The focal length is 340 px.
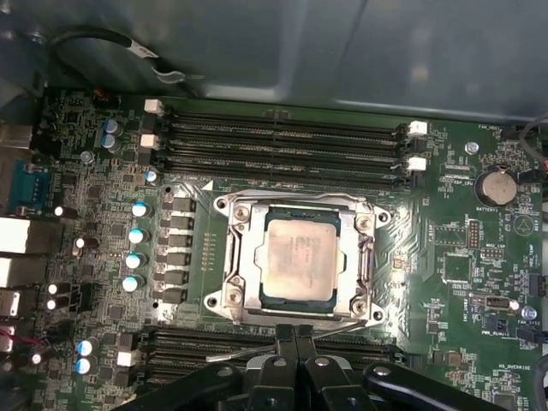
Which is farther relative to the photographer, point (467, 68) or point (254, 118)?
point (254, 118)

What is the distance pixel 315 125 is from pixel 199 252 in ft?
0.329

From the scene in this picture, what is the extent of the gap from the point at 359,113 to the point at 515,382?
0.582ft

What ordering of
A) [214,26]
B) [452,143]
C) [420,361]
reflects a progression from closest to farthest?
[214,26], [420,361], [452,143]

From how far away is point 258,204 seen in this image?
19.2 cm

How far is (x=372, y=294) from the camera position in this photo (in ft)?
0.621

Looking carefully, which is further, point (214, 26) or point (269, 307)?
point (269, 307)

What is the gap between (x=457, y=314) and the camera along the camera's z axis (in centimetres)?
19.3

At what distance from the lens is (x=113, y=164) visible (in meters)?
0.198

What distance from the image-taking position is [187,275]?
193mm

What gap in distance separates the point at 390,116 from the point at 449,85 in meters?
0.038

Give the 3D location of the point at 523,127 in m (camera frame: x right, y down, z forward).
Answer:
(0.150, -0.049, 0.201)

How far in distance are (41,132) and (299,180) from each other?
5.68 inches

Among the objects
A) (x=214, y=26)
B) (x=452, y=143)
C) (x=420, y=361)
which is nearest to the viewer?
(x=214, y=26)

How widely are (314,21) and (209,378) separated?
0.434 ft

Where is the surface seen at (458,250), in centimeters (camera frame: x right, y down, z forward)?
(10.9, 2.4, 19.7)

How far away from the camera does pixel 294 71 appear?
0.560ft

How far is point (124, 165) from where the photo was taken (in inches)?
7.83

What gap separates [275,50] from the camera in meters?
0.157

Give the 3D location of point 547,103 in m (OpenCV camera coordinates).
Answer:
(0.148, -0.057, 0.180)

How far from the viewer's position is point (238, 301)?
0.607 feet

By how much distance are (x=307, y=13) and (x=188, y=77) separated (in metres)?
0.087

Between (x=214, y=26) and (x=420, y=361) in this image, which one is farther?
(x=420, y=361)
